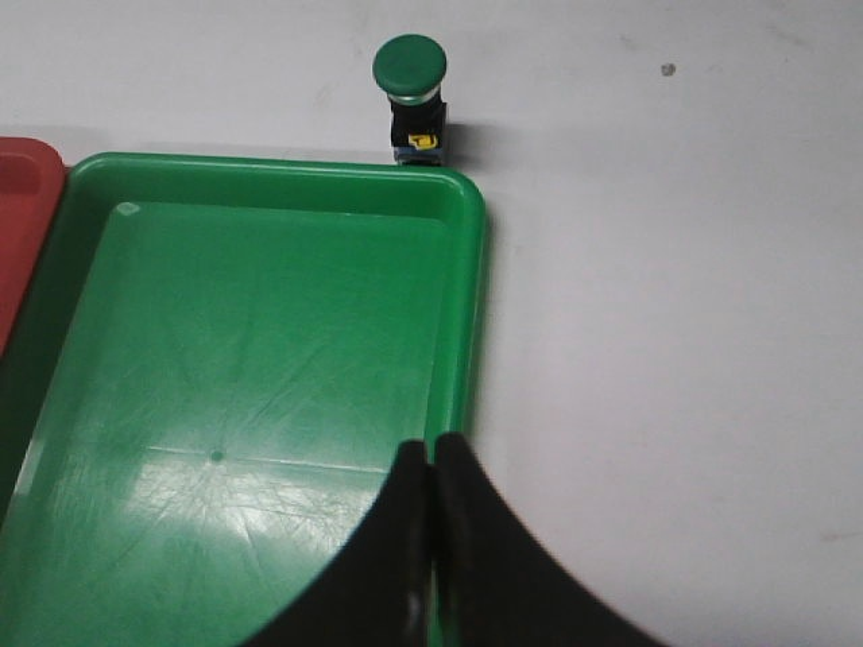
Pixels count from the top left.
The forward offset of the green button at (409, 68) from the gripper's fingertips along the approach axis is 26 centimeters.
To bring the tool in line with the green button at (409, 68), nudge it left.
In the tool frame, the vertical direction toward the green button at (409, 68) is up.
